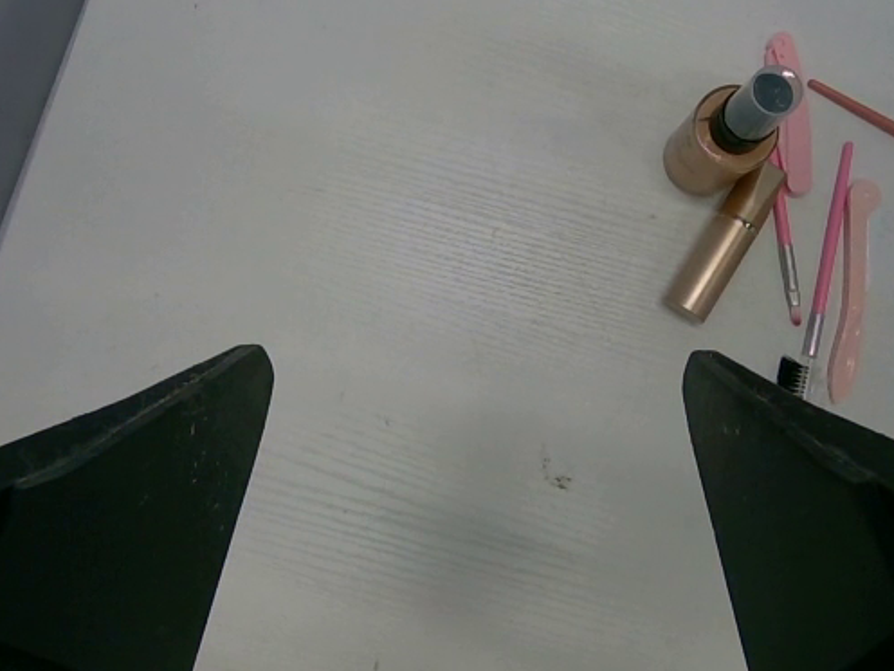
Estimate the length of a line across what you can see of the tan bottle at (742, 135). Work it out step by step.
Real span: about 3.4 cm
Endpoints: (703, 101), (767, 156)
Apparent span = sqrt((767 - 703)^2 + (156 - 101)^2) = 84 px
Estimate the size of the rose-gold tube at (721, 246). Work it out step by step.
Real span: about 7.9 cm
Endpoints: (681, 313), (771, 165)
Apparent span = sqrt((771 - 681)^2 + (313 - 165)^2) = 173 px
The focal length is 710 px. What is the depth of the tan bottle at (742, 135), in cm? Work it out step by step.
Distance from the camera = focal length * real span / apparent span = 710 * 3.4 / 84 = 28.7 cm
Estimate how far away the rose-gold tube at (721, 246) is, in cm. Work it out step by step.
Distance from the camera = focal length * real span / apparent span = 710 * 7.9 / 173 = 32.4 cm
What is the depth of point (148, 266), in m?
0.327
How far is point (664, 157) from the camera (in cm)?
33.1
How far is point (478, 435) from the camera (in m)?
0.321
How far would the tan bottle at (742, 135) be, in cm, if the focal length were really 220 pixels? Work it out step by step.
Distance from the camera = focal length * real span / apparent span = 220 * 3.4 / 84 = 8.9 cm
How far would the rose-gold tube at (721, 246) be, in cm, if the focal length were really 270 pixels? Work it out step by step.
Distance from the camera = focal length * real span / apparent span = 270 * 7.9 / 173 = 12.3 cm
